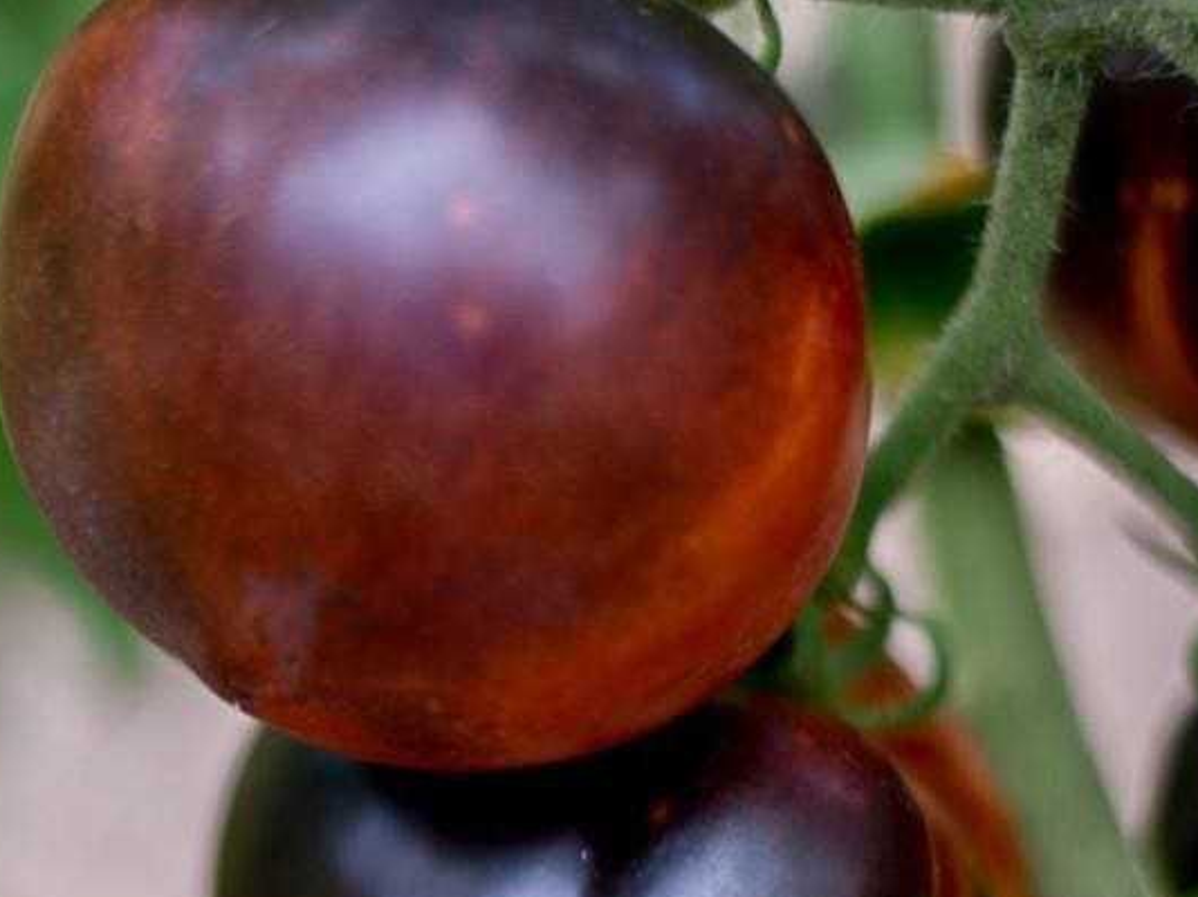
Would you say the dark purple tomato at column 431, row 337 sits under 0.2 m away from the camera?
no

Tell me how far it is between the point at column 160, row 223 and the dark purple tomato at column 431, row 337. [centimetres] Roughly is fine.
2 cm

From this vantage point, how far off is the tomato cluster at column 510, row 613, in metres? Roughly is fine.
0.30 m

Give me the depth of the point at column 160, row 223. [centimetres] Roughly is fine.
30 cm

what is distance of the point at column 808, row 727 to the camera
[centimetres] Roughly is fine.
34 cm

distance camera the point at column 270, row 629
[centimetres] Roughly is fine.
30 cm

